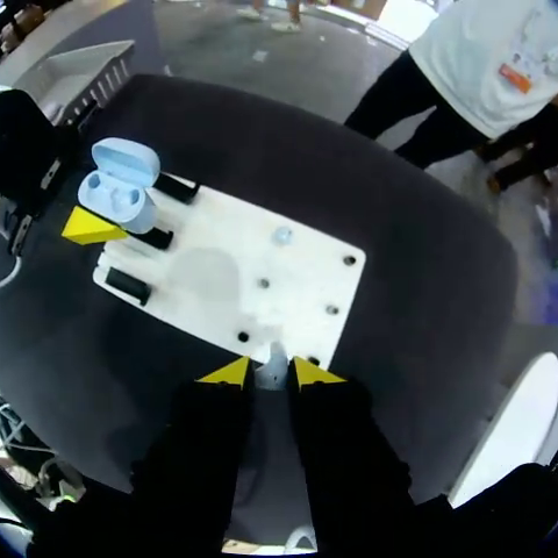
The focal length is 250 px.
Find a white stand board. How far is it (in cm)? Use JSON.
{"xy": [241, 270], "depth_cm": 25.9}
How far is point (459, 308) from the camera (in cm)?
29.0
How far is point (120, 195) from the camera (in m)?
0.111
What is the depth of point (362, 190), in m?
0.296
